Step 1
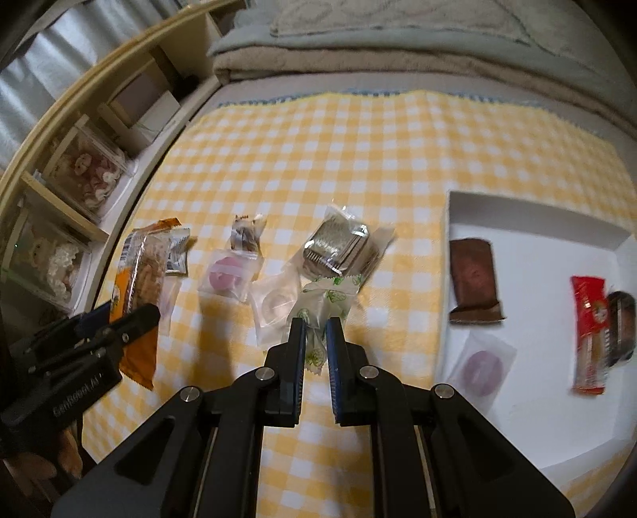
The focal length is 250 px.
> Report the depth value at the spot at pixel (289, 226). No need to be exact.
Somewhere near 29 centimetres.
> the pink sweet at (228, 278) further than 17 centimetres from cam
yes
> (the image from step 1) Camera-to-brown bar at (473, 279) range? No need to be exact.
About 19 centimetres.
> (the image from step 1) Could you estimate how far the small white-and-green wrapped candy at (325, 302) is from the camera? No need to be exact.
That's 14 centimetres.
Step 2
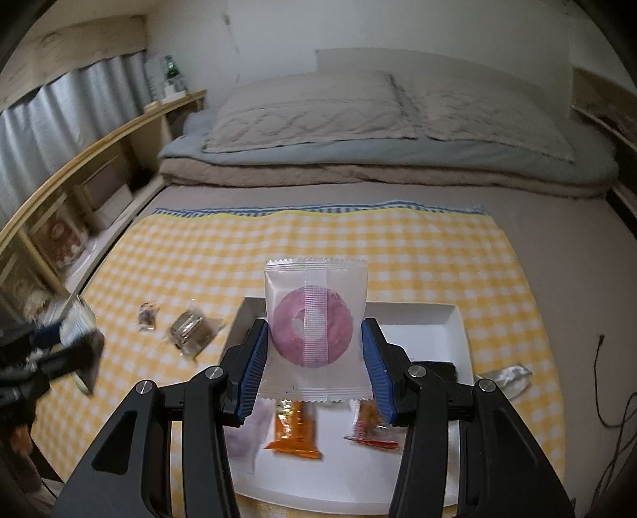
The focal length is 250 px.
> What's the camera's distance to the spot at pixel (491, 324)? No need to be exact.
It's 31 centimetres away.
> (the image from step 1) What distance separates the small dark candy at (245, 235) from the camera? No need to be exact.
28 centimetres or so.
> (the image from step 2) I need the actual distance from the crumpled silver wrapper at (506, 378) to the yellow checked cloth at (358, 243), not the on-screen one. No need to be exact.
Approximately 36 centimetres.
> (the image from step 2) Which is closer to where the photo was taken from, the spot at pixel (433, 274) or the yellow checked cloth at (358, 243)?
The spot at pixel (433, 274) is closer to the camera.
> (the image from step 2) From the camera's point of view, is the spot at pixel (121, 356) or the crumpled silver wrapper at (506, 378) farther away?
The spot at pixel (121, 356) is the more distant one.
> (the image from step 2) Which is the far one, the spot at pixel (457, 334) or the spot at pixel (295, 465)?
The spot at pixel (457, 334) is the more distant one.
